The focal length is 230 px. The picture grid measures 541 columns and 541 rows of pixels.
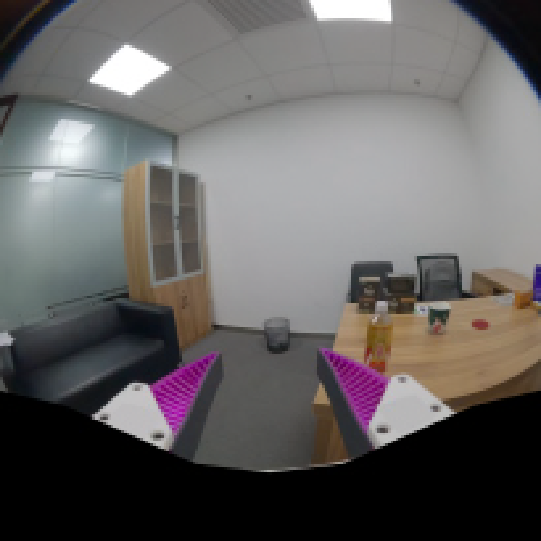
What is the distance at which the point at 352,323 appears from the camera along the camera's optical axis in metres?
0.866

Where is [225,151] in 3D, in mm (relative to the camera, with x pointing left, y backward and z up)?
(499, -2281, 1310)

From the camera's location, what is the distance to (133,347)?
1.355 m

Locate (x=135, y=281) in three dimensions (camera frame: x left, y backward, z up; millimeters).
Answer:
(1217, -1834, -104)

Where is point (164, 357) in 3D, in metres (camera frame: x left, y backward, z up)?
(0.766, -1.470, -0.640)

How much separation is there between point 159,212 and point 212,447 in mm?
1841

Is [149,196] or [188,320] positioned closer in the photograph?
[149,196]

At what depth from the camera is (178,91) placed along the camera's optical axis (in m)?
1.471

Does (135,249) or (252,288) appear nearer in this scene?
(135,249)

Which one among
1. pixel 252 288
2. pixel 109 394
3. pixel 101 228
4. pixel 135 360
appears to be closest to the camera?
pixel 109 394

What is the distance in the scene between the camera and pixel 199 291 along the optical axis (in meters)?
2.421

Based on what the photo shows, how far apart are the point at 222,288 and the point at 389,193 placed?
2003 millimetres

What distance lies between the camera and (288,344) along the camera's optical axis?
6.991 feet

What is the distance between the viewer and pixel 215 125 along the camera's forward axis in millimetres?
2264

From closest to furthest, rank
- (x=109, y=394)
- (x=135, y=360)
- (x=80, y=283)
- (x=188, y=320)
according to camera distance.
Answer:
(x=109, y=394) → (x=135, y=360) → (x=80, y=283) → (x=188, y=320)

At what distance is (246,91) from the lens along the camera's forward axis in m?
1.702

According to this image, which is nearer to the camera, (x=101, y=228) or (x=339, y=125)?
(x=101, y=228)

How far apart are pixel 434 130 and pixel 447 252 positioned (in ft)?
4.104

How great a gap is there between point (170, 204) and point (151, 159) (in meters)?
0.759

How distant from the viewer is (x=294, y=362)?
1.853 meters

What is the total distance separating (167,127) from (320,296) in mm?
2600

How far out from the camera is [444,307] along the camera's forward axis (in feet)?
2.089

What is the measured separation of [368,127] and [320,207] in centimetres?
96.8
